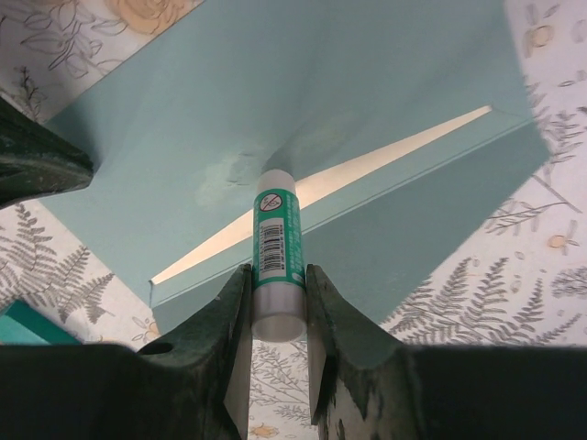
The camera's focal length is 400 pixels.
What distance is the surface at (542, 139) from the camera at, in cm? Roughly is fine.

roughly 18 centimeters

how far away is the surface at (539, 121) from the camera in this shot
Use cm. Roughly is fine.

roughly 18 centimeters

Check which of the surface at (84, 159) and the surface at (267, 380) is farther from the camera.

the surface at (84, 159)

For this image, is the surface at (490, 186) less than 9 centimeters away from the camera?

no

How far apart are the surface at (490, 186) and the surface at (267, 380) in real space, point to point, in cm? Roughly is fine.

roughly 17 centimeters

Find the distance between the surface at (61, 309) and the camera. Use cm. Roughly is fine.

roughly 24 centimeters

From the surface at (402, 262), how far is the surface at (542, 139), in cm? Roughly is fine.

roughly 9 centimeters

